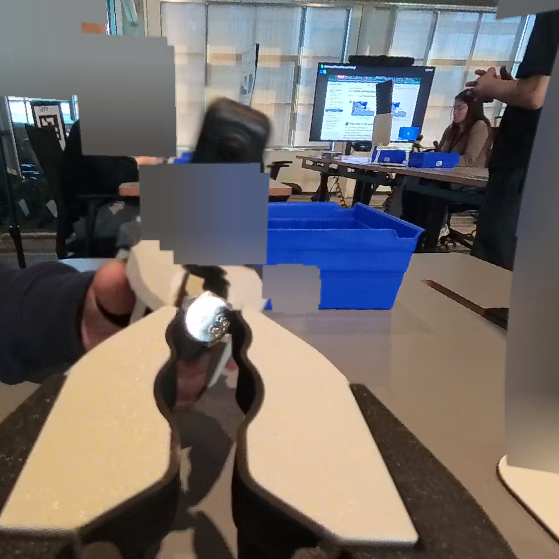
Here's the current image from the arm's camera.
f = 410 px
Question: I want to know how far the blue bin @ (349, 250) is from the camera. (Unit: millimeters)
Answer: about 505 millimeters

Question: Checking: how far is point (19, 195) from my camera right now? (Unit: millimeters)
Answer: about 4182 millimeters

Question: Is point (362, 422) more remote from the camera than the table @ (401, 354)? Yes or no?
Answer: no

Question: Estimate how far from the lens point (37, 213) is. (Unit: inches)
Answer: about 169.3 inches

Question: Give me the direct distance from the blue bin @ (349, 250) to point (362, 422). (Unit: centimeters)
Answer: about 42.6 centimeters

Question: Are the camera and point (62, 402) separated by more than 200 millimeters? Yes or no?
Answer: no

